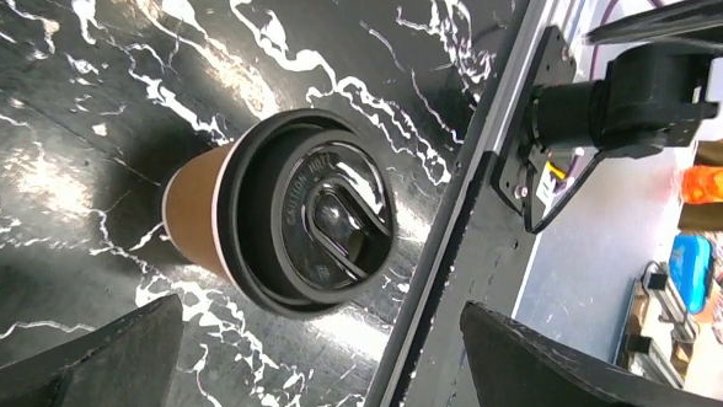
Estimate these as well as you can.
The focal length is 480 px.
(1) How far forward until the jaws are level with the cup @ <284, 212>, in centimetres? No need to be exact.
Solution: About 4 centimetres.
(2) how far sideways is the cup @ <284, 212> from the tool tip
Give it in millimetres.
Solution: Approximately 16 millimetres to the left.
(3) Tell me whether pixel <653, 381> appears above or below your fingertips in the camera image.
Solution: Pixel <653, 381> appears below the fingertips in the camera image.
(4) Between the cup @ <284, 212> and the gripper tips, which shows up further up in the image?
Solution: In the image, the cup @ <284, 212> appears further up.
